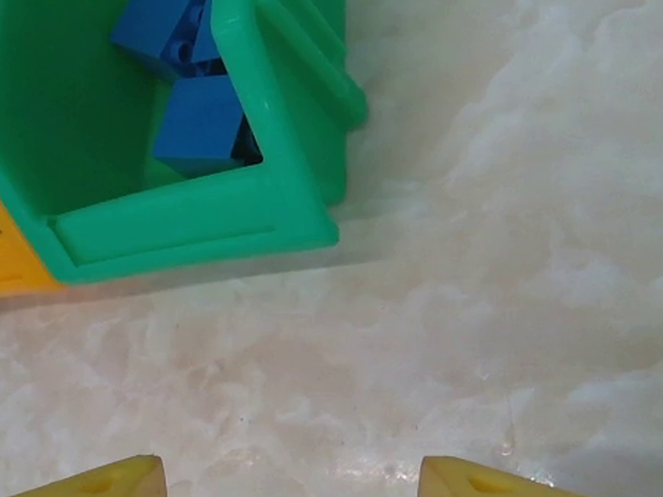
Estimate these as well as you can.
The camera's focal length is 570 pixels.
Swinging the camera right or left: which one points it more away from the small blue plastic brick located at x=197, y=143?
right
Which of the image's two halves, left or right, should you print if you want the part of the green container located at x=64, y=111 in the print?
left
